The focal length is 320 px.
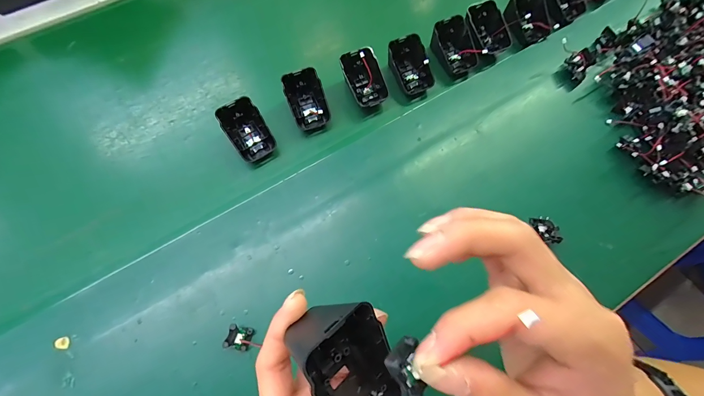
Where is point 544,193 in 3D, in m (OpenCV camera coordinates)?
(0.229, -0.006, 0.384)

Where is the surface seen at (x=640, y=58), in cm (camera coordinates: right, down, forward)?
(35.5, -17.2, 39.7)

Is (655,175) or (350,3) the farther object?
(350,3)

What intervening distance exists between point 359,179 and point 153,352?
0.264 metres

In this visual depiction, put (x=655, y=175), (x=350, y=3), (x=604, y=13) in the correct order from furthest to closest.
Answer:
(x=350, y=3) > (x=604, y=13) > (x=655, y=175)

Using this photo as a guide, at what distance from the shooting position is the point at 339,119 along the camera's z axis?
1.335ft

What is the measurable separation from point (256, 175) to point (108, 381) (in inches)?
9.33

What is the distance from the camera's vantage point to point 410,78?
419 millimetres

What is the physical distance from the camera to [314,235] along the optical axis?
340 mm

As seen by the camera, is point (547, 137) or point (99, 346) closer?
point (99, 346)

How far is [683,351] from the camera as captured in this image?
0.812 meters

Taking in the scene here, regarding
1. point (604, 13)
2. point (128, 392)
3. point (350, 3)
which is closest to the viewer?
point (128, 392)

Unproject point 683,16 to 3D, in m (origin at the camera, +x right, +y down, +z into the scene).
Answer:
(0.468, -0.257, 0.455)

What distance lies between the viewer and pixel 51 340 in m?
0.302

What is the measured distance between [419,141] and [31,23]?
59.2cm

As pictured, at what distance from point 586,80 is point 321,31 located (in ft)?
2.353

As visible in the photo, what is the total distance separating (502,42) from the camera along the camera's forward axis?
1.427ft

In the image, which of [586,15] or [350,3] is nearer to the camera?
[586,15]

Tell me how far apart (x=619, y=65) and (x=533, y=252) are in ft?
1.426

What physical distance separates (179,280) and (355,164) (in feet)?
0.730

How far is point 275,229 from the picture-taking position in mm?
345

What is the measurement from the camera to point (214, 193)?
1.201 feet

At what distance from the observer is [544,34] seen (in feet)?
1.483
